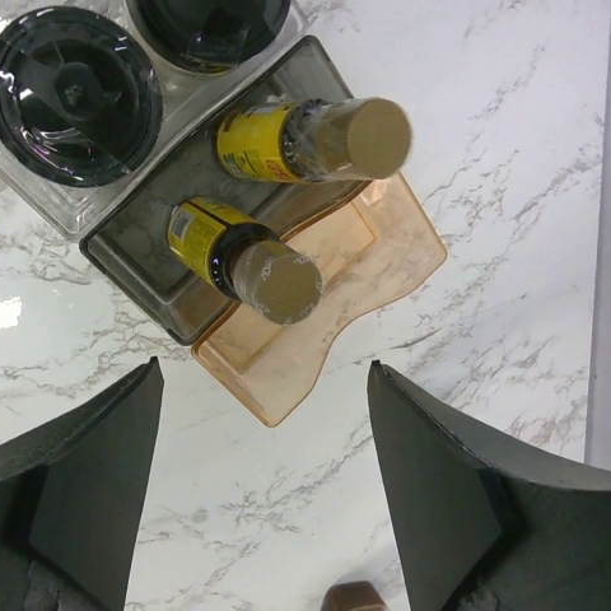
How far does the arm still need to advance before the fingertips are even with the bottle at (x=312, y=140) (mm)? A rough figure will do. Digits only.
99
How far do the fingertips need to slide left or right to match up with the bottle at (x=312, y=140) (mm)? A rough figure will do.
20 to the right
